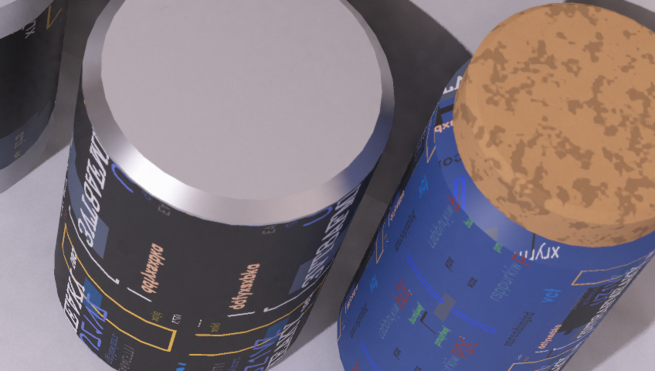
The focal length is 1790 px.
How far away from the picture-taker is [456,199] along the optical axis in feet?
1.318

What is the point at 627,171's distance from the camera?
0.390m

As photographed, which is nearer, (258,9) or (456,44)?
(258,9)

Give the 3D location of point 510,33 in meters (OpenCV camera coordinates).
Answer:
(0.041, -0.034, 0.402)

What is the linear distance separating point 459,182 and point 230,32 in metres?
0.066

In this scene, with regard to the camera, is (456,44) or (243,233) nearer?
(243,233)

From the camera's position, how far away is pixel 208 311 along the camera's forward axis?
0.444m

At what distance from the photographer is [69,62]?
53.7cm

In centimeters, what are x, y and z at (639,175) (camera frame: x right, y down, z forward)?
(6.8, -0.2, 39.0)

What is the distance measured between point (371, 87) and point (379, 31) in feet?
0.165

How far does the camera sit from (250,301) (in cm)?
44.2

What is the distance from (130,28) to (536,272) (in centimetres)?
10.9

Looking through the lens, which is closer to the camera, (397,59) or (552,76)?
(552,76)

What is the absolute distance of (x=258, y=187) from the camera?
1.321 ft

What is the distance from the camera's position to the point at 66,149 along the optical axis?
52.3 cm

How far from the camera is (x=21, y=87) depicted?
18.36 inches
